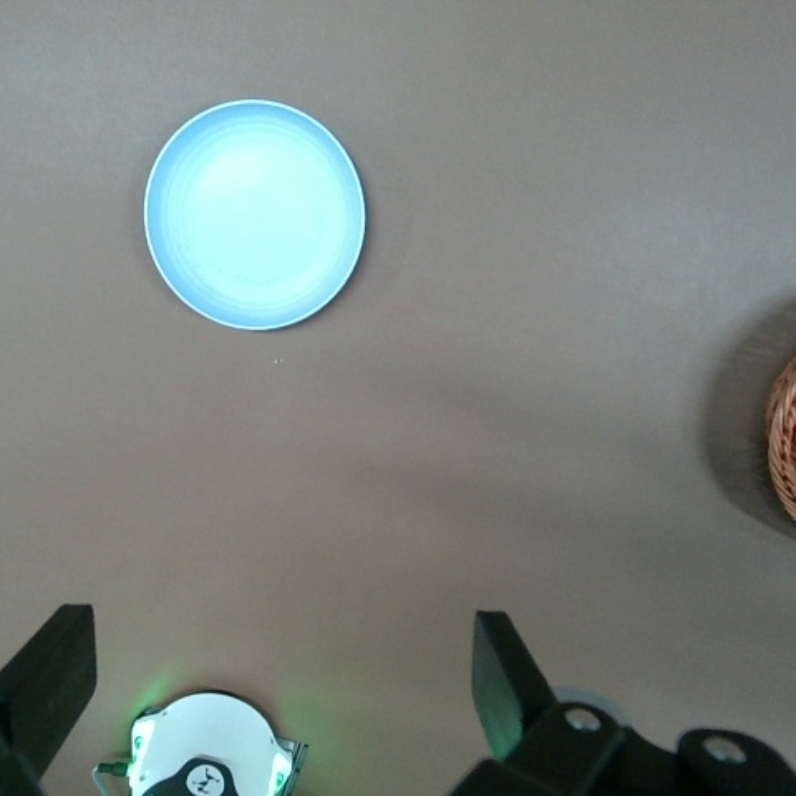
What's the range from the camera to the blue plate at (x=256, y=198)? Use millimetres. Approximately 593 millimetres.
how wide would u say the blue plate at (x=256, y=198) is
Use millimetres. I'd put it at 200 millimetres.
